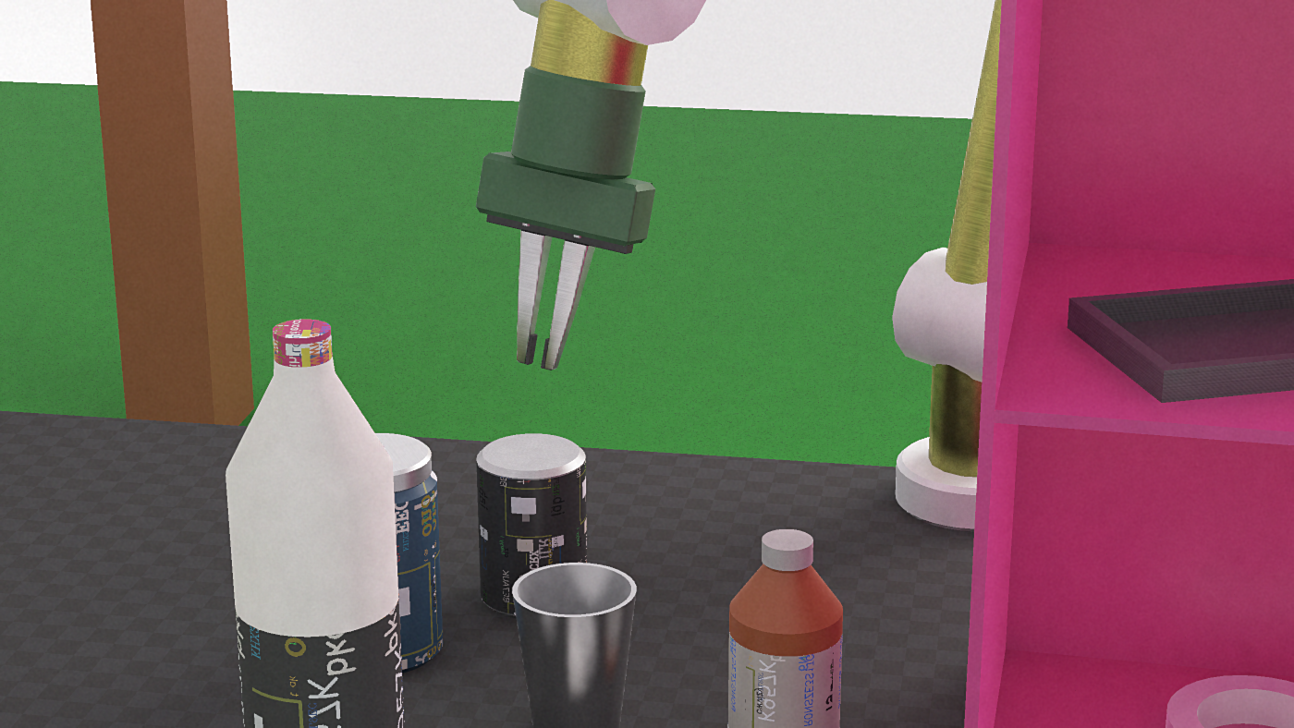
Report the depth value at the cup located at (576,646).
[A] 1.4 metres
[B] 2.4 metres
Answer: A
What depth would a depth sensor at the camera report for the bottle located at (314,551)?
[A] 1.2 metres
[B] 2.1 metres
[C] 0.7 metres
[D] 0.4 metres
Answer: A
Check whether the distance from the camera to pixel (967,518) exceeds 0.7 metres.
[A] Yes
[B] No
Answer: A
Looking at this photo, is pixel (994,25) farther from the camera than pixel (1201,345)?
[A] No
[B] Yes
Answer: B
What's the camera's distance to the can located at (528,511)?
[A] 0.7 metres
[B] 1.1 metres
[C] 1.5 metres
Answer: C
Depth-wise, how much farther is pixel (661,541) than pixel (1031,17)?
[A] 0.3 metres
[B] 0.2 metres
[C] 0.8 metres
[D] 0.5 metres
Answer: D
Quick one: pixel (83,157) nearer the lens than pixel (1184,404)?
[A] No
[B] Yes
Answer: A
